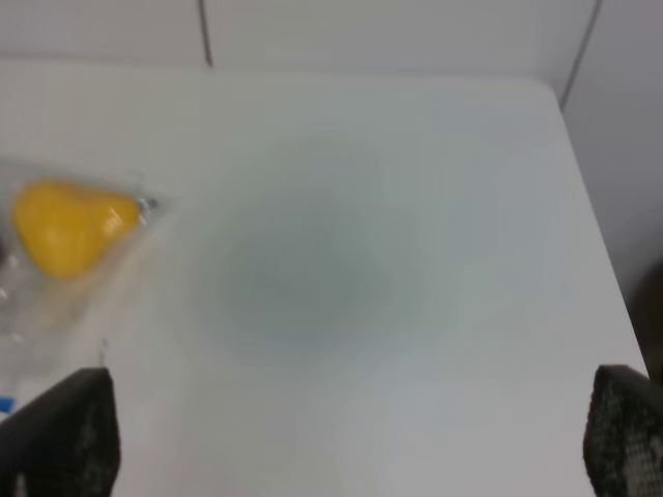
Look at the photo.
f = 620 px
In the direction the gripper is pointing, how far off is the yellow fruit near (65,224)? 36.9 cm more.
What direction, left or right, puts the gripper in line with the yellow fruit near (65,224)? It's left for the yellow fruit near (65,224).
